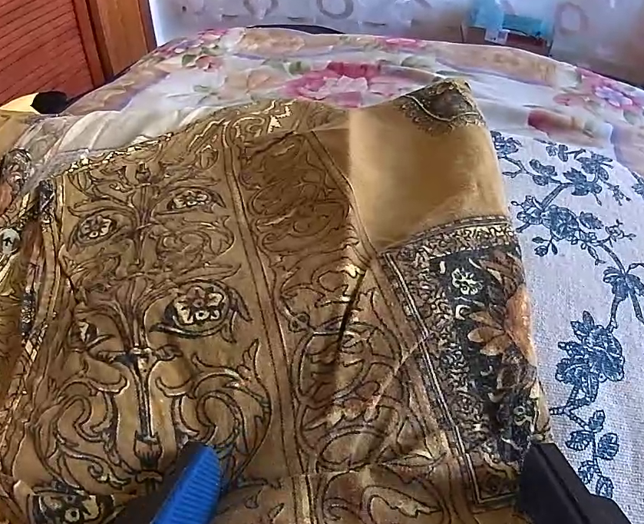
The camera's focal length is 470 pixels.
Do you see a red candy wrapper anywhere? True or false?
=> False.
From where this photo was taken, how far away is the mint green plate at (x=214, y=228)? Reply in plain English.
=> I can't find the mint green plate in this picture.
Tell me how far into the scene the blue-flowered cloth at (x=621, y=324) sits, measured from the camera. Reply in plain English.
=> I'd say 0.135 meters.
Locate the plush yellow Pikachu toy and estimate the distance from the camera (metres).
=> I can't tell, because I don't see any plush yellow Pikachu toy.
